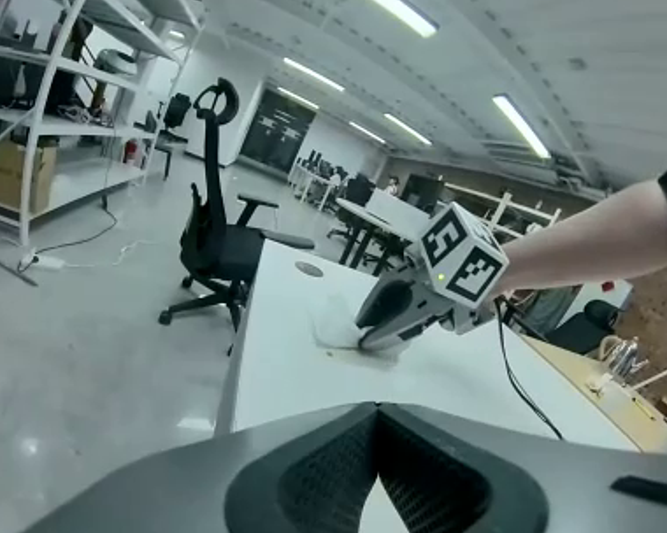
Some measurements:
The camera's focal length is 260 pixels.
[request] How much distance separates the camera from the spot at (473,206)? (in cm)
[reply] 450.2 cm
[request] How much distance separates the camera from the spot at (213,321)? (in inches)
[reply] 57.0 in
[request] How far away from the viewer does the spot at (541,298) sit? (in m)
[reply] 2.812 m
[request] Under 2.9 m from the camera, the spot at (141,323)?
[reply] yes
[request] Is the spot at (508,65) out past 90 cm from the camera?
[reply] yes
